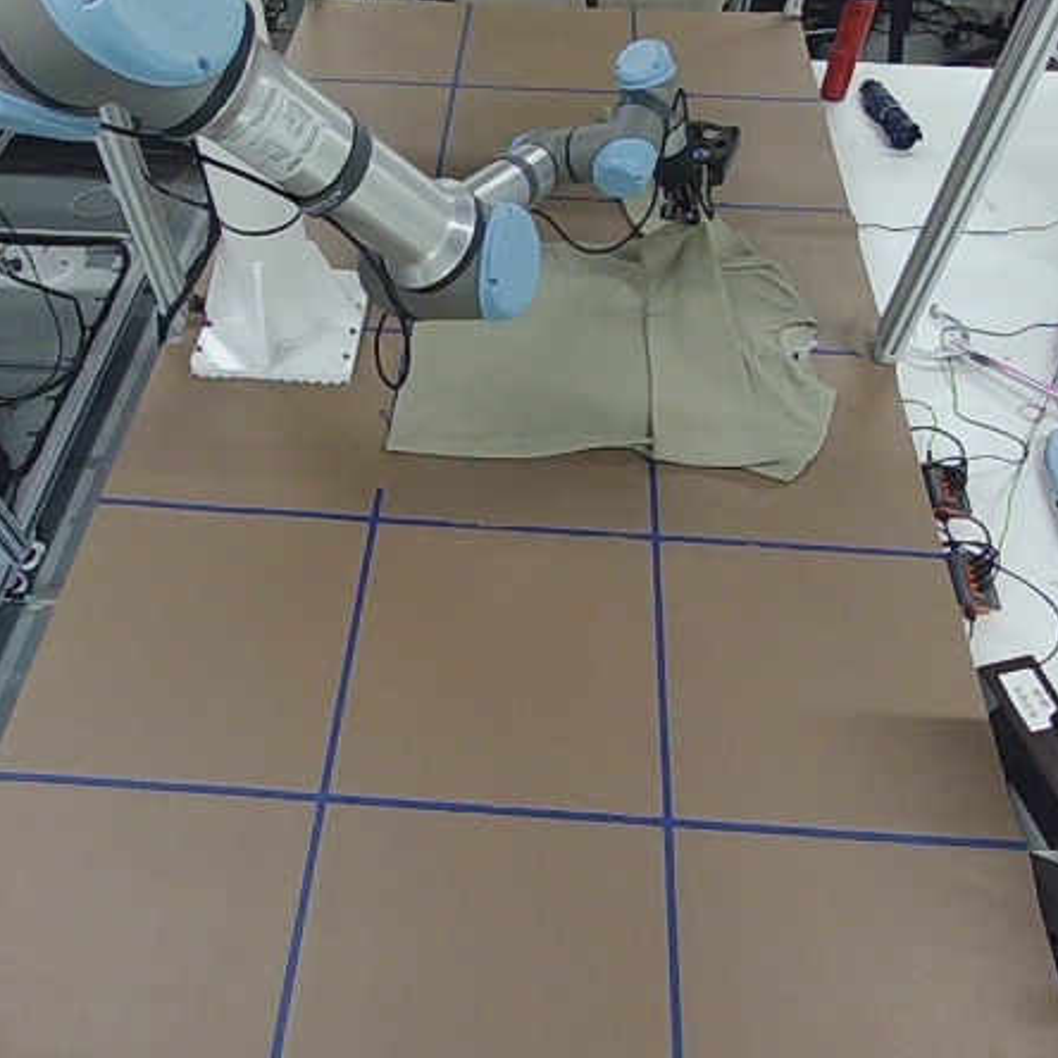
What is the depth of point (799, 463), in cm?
130.5
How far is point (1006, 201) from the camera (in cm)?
187.7
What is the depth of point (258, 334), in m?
1.431
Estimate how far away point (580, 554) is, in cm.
121.9
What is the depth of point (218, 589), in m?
1.186
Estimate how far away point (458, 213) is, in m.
0.851
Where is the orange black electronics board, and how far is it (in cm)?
(947, 487), 137.4 cm
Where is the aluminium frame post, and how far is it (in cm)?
(1030, 46), 103.0 cm
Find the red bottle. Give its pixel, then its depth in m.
(851, 29), 1.978 m
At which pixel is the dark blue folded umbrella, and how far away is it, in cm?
(894, 122), 198.3 cm
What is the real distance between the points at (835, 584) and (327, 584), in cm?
68.7
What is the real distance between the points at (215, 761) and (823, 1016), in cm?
71.7
